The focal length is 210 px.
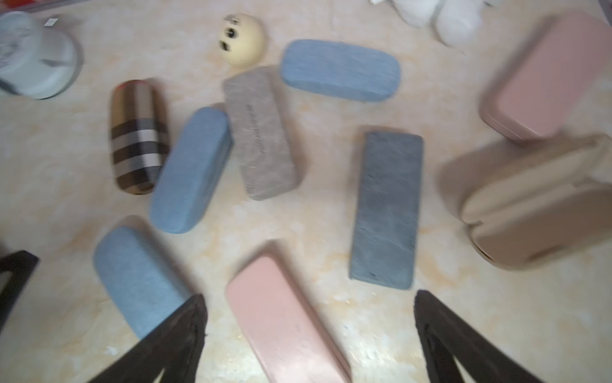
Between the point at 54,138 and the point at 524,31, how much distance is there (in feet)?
2.482

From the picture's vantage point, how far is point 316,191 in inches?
11.41

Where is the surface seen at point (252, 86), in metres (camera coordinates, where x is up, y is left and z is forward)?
(0.133, 0.076, 0.299)

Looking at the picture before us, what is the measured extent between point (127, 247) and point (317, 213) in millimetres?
244

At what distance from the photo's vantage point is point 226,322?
0.878ft

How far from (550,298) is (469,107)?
228 mm

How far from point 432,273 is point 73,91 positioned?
635mm

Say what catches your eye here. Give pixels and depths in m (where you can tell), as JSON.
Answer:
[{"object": "open glasses case", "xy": [529, 202]}, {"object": "pink case", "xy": [280, 318], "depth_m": 0.234}]

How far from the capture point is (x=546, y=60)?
0.264m

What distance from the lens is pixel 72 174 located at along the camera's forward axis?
0.345 metres

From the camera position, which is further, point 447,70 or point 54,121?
point 54,121

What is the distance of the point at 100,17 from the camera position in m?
0.423

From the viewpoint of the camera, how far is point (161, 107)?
34.2 cm

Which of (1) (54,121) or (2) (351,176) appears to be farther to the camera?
(1) (54,121)

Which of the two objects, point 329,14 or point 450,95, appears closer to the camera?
point 450,95

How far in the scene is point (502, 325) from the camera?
234 mm

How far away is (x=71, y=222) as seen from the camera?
32.5 cm

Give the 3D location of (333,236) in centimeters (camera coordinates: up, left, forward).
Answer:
(-5.6, -3.5, 27.5)
